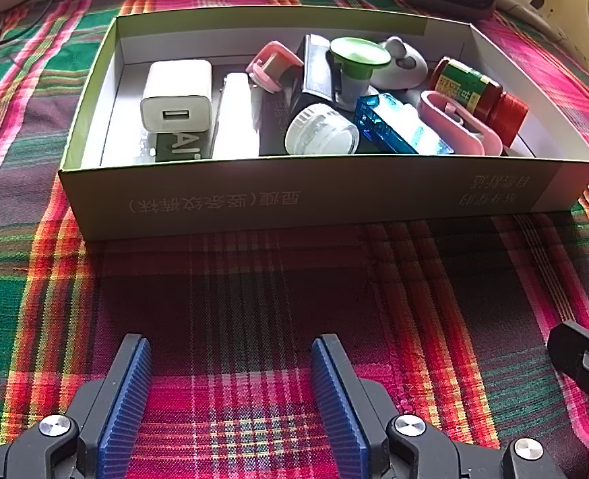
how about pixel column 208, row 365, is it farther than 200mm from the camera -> Nope.
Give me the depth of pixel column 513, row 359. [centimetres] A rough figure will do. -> I'd say 14cm.
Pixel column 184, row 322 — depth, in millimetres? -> 131mm from the camera.
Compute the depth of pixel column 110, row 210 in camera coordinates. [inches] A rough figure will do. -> It's about 5in away.
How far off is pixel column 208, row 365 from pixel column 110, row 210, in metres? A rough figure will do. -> approx 0.06m
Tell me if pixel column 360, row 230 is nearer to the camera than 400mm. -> Yep.
